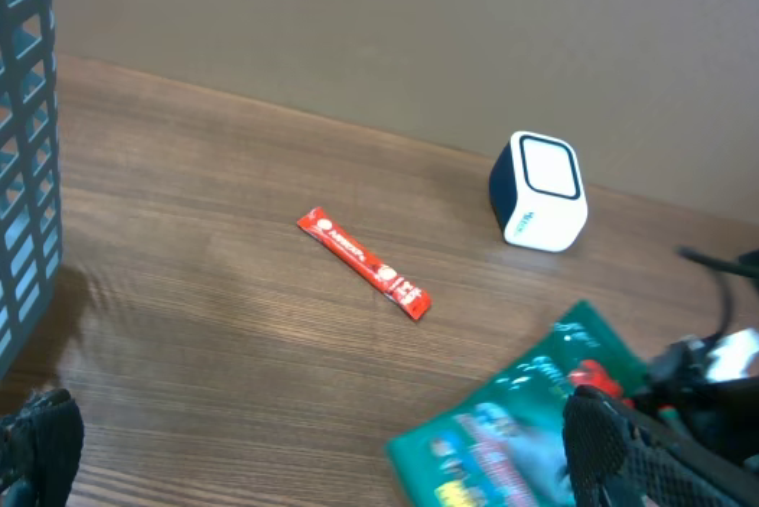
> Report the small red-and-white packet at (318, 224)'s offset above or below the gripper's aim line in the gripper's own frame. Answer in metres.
down: 0.117m
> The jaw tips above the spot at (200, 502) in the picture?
yes
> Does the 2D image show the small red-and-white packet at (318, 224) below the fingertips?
no
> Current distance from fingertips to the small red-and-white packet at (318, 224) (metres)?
0.387m
